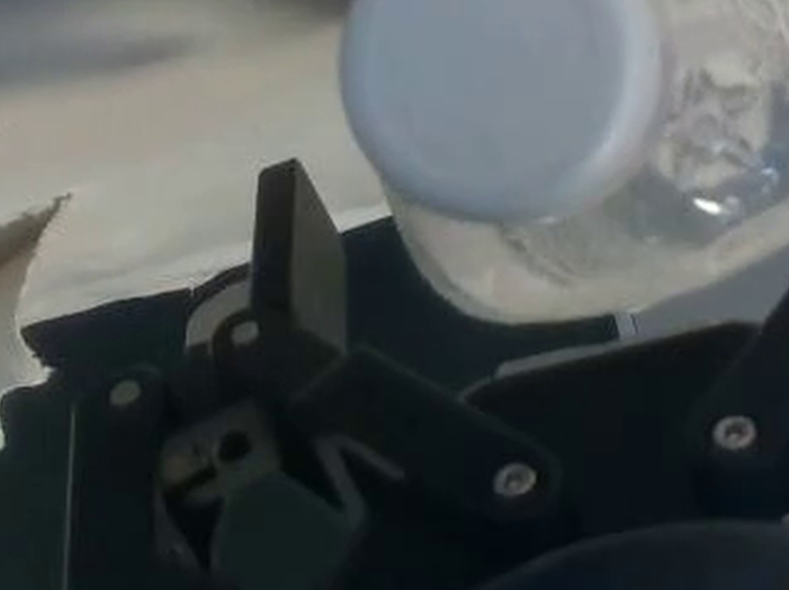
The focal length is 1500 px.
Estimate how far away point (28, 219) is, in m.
0.392
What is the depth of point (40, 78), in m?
0.236
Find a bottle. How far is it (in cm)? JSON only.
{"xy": [596, 110], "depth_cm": 14.4}
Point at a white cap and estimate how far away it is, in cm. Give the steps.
Location: (502, 58)
Edges: (343, 64), (661, 64)
Size in the image = 661 − 343 = 318 px
True size ≈ 3.1 cm
Distance = focal length × true size ÷ size in the image = 1500 × 3.1 ÷ 318 = 14.6 cm
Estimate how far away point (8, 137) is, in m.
0.278
